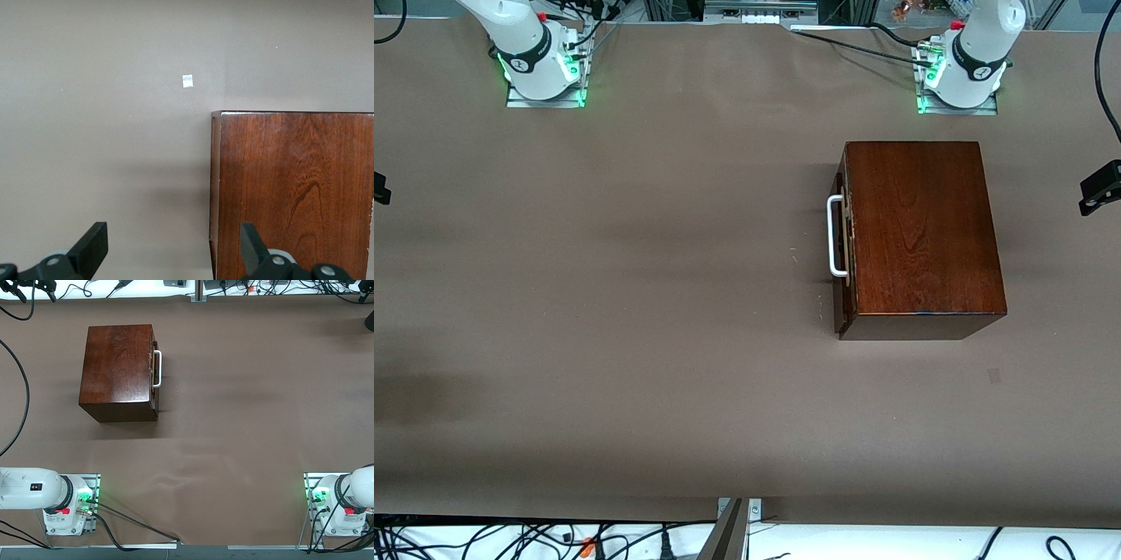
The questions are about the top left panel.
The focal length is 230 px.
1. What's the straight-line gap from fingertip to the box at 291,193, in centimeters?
27.2 centimeters
